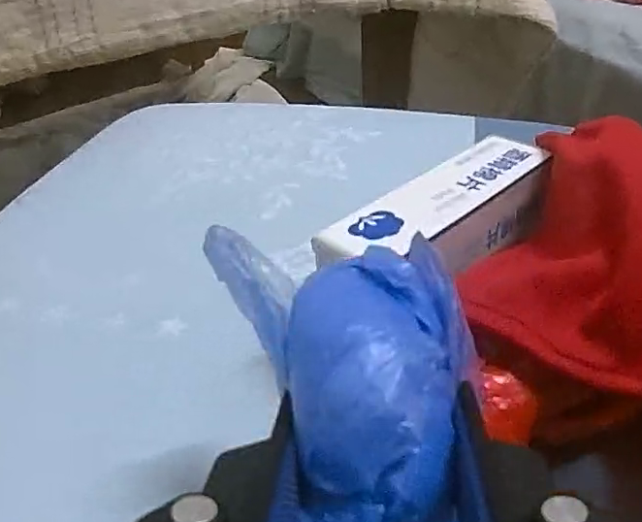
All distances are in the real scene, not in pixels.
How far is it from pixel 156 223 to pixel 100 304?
2.67 inches

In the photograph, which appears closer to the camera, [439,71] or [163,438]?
[163,438]

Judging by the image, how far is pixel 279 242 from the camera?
290mm

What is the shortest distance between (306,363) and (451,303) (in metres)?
0.036

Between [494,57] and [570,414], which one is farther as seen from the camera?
[494,57]

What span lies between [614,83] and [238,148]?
0.690m

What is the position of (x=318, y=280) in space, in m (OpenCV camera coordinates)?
(0.000, 0.004, 0.119)

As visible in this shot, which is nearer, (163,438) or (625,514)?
(625,514)

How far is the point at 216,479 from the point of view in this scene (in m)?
0.090

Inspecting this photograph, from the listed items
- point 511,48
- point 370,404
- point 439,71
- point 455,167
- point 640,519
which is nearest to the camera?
point 370,404

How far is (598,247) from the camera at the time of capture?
160 mm

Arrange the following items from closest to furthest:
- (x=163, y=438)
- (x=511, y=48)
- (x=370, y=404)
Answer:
1. (x=370, y=404)
2. (x=163, y=438)
3. (x=511, y=48)

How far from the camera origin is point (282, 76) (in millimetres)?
2067

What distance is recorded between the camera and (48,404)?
208mm

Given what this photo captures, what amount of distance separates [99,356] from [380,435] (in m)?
0.166

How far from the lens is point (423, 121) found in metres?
0.399

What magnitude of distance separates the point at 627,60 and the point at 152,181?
76.5 cm

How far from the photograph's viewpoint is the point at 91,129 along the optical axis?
1.745m

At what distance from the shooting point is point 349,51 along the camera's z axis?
1617 millimetres

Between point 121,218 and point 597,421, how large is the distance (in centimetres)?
25.9

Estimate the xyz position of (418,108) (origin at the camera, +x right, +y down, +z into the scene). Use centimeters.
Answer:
(11.6, -18.6, 70.3)

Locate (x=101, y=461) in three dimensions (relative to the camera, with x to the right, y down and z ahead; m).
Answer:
(-0.076, 0.067, 0.186)

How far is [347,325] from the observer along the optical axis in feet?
0.353
